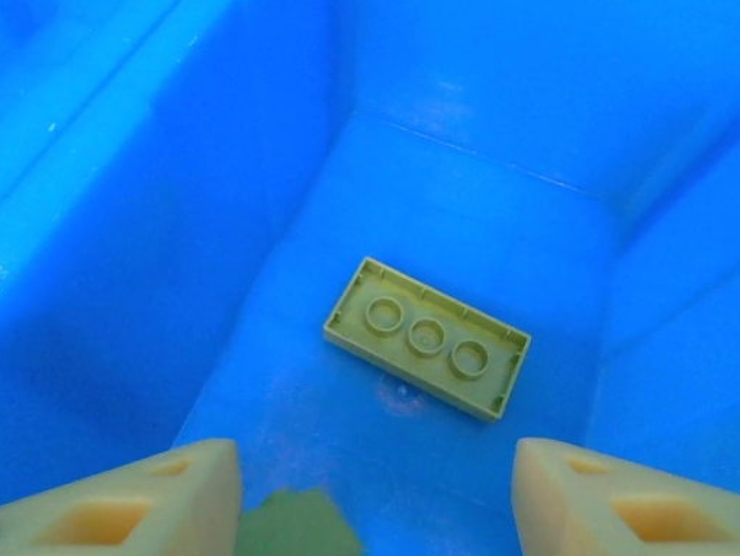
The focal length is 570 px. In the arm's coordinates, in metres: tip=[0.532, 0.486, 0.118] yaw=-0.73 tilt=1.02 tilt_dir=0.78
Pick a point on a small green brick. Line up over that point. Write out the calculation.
Small green brick: pixel (286, 540)
Spot straight below the gripper: (347, 529)
Error right in the image ≈ -0.017 m
Error up in the image ≈ -0.003 m
Image right, in the arm's axes = (cos(yaw), sin(yaw)) = (cos(-0.73), sin(-0.73)) = (0.745, -0.667)
Image up, in the arm's axes = (-sin(yaw), cos(yaw)) = (0.667, 0.745)
Move = error right × image right + error up × image up = -0.017 × (0.745, -0.667) + (-0.003) × (0.667, 0.745) = (-0.015, 0.009) m
New position = tip + move = (0.532, 0.486) + (-0.015, 0.009) = (0.517, 0.495) m
Distance to move = √((-0.015)² + 0.009²) = 0.017 m
Already lined up (within 0.02 m)? 0.017 < 0.02, so yes
